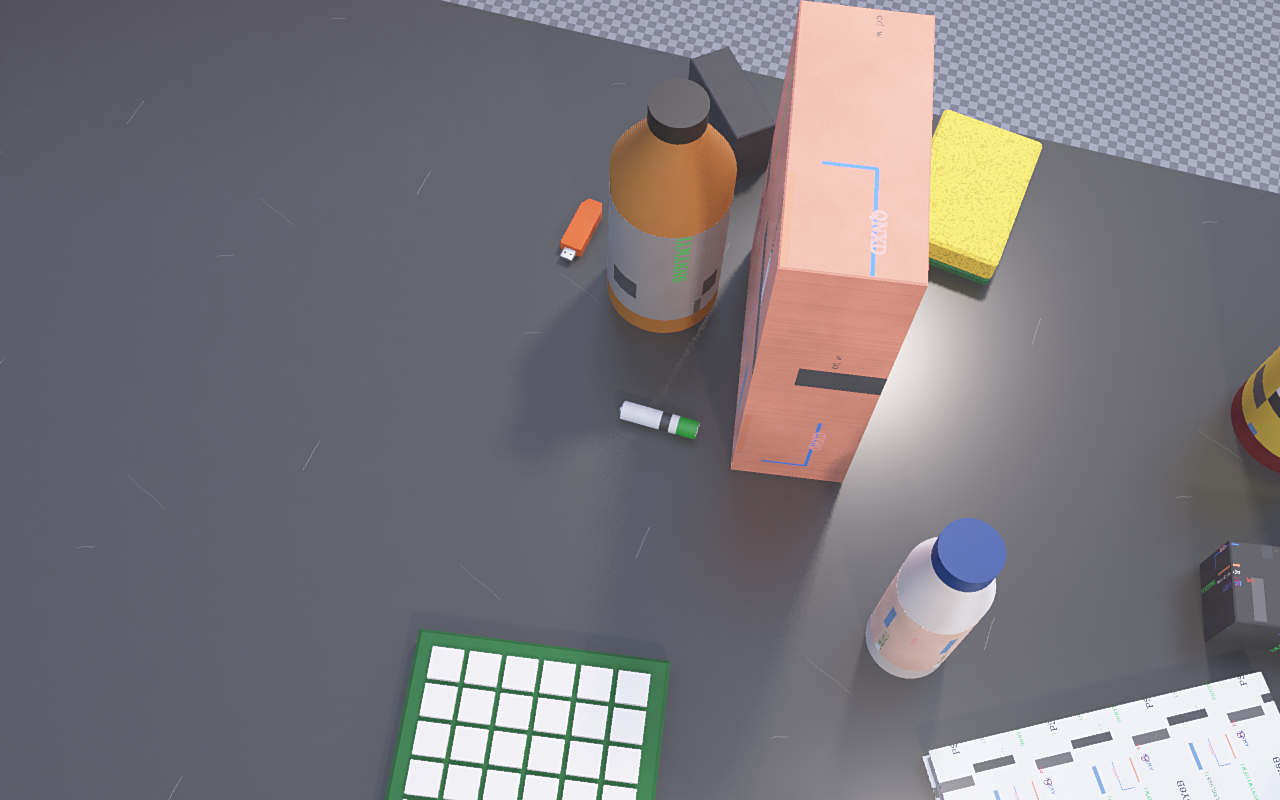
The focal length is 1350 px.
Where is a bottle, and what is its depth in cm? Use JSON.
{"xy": [936, 598], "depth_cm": 60.6}
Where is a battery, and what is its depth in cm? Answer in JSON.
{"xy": [659, 420], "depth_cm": 75.0}
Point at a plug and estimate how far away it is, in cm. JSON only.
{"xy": [581, 229], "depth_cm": 80.6}
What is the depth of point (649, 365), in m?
0.78
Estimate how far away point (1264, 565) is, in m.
0.69
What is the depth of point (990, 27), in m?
1.87
